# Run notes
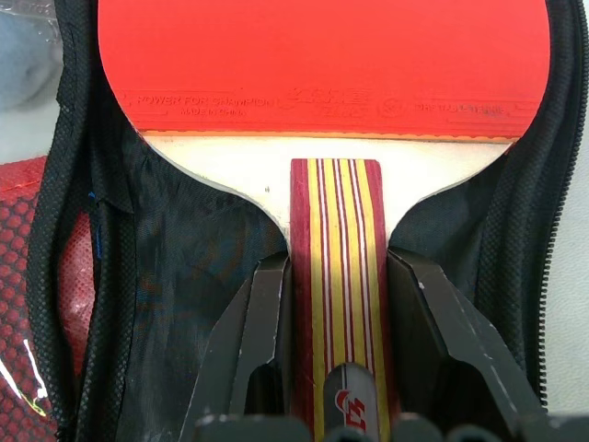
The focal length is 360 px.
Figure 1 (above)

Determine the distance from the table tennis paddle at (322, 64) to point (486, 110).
around 5.0 centimetres

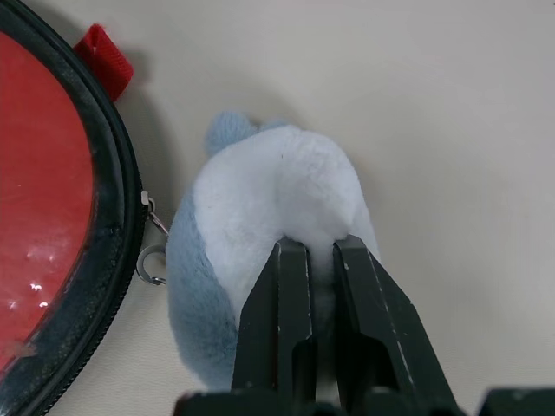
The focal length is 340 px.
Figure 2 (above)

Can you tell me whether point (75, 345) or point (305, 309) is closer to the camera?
point (305, 309)

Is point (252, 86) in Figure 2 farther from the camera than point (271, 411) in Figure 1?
yes

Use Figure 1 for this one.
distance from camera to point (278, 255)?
around 9.3 centimetres

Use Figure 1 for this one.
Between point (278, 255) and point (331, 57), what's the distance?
around 5.9 centimetres

